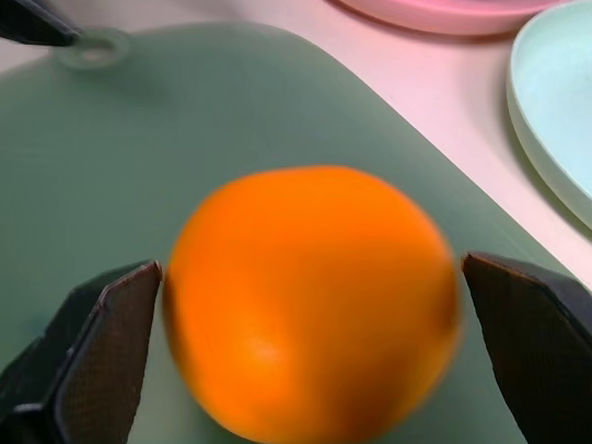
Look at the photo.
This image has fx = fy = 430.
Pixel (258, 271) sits 8.9 cm from the camera.
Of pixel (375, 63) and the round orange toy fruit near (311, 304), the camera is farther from pixel (375, 63).
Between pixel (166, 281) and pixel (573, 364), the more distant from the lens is pixel (166, 281).
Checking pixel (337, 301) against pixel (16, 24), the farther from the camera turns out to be pixel (16, 24).
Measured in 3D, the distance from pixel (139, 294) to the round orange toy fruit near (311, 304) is 3.3 cm.
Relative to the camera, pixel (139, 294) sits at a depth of 8.1 cm.
